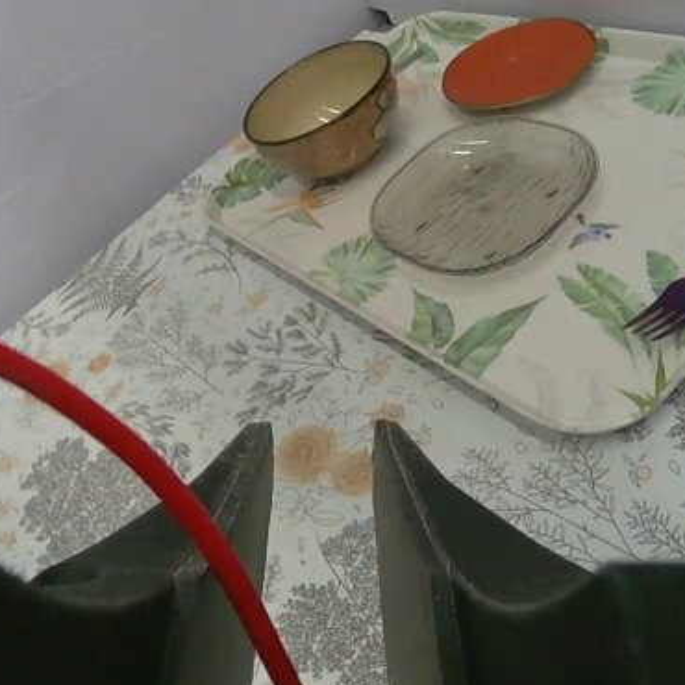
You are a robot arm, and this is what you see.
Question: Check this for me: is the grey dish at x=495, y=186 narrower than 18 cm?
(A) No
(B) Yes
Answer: B

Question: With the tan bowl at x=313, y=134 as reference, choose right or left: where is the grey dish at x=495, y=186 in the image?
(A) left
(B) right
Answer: B

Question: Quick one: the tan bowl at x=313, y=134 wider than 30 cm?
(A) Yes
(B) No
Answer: B

